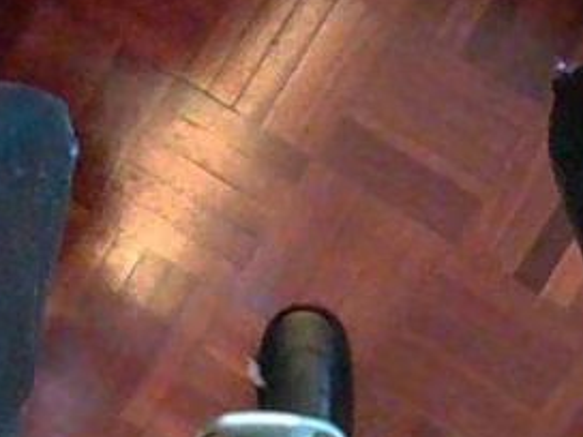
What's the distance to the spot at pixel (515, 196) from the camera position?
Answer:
around 65.3 cm
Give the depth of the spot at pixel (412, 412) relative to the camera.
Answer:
around 65.9 cm
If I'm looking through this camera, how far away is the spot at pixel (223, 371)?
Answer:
around 67.3 cm
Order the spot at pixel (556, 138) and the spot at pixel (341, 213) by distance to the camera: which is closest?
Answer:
the spot at pixel (556, 138)
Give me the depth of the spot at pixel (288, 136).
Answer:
around 66.8 cm
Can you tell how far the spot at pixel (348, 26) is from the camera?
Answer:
around 66.3 cm
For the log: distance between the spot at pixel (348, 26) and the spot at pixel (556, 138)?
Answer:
around 57.9 cm
